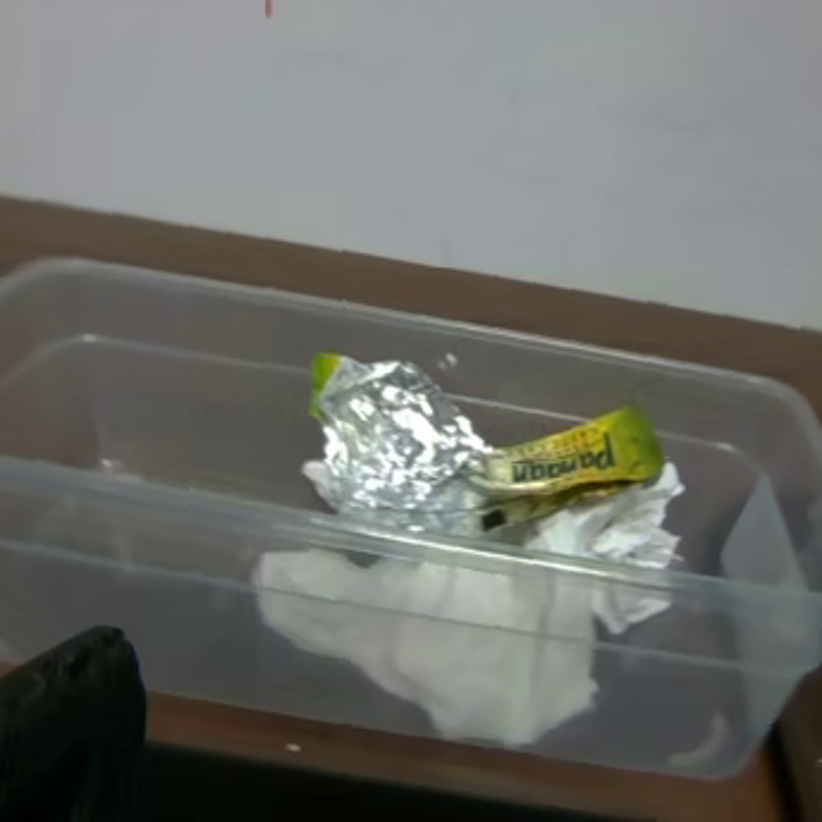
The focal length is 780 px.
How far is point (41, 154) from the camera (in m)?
0.575
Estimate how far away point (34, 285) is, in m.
0.296
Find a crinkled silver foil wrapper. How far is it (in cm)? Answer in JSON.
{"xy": [402, 440], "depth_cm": 31.4}
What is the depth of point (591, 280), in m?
0.603
